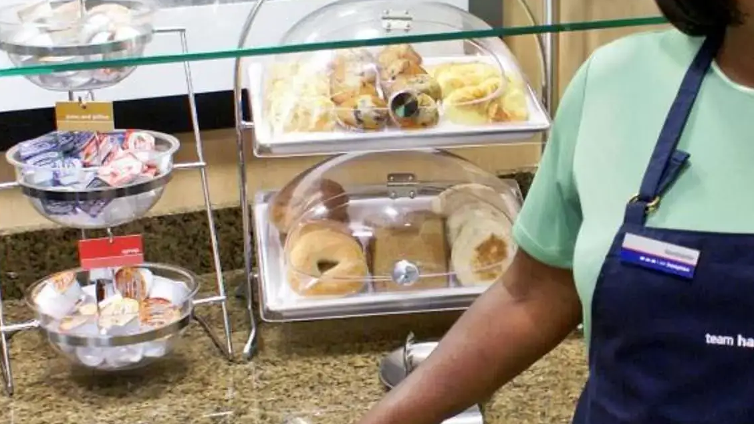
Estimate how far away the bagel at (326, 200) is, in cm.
218.2
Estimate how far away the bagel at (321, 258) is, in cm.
208.6
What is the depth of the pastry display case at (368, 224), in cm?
213.3
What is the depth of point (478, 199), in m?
2.207
